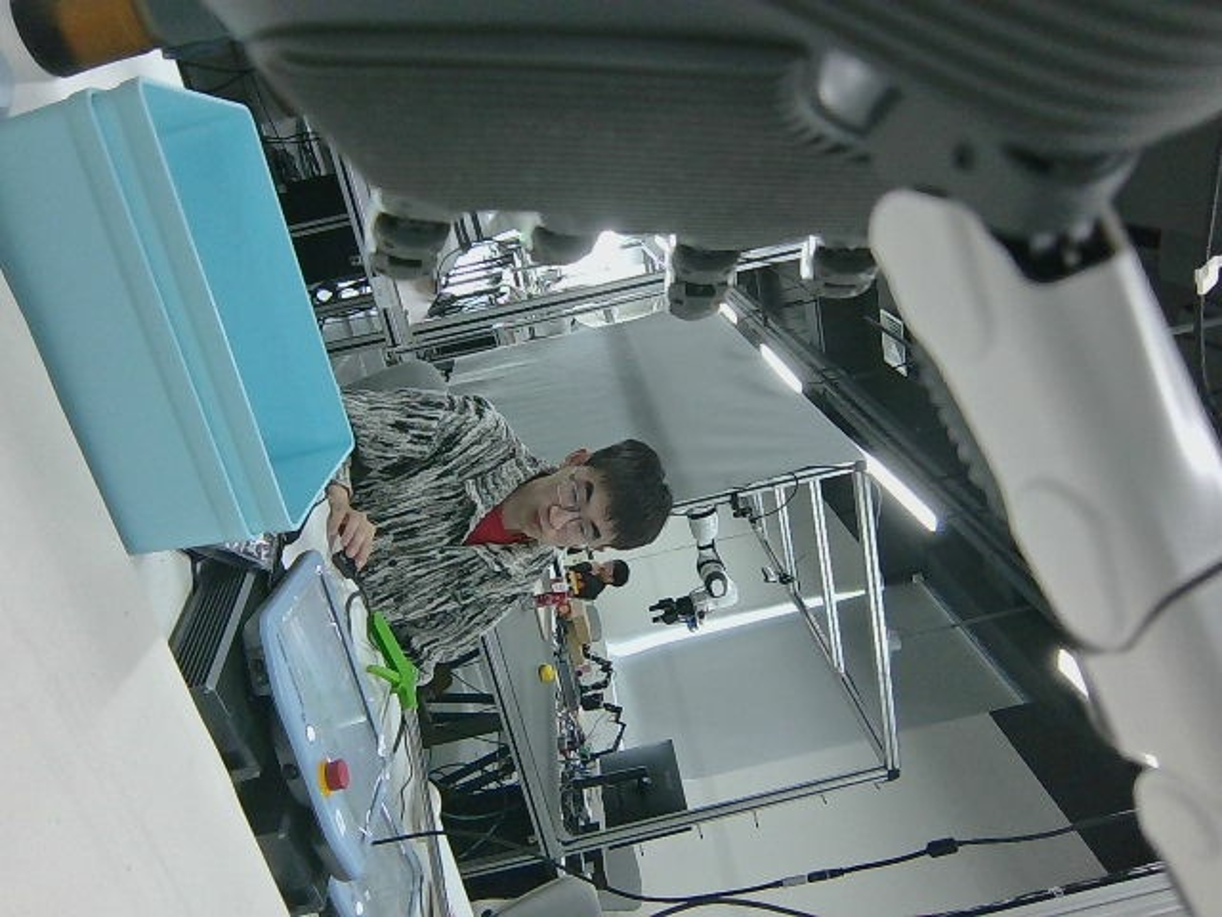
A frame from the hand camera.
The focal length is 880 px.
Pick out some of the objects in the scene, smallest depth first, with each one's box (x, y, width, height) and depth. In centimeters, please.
light blue plastic bin: [0, 80, 351, 472], 58.3 cm
red emergency stop button: [321, 758, 28, 35], 85.5 cm
green clamp: [367, 611, 51, 100], 135.6 cm

